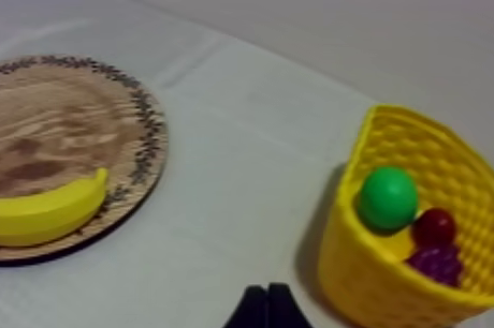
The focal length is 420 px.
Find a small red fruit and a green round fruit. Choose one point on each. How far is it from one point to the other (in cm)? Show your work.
Small red fruit: at (435, 225), depth ≈ 41.4 cm
Green round fruit: at (388, 197), depth ≈ 41.1 cm
Offset across the image ≈ 6.0 cm
Depth offset = 41.4 − 41.1 = 0.3 cm
Distance = √(offset across the image² + depth offset²) = √(6.0² + 0.3²) = 6.0 cm
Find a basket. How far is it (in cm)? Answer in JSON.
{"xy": [416, 284], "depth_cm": 27.5}
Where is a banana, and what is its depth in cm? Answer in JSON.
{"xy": [31, 211], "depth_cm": 27.4}
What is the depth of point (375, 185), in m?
0.41
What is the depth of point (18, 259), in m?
0.29
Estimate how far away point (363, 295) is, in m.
0.31
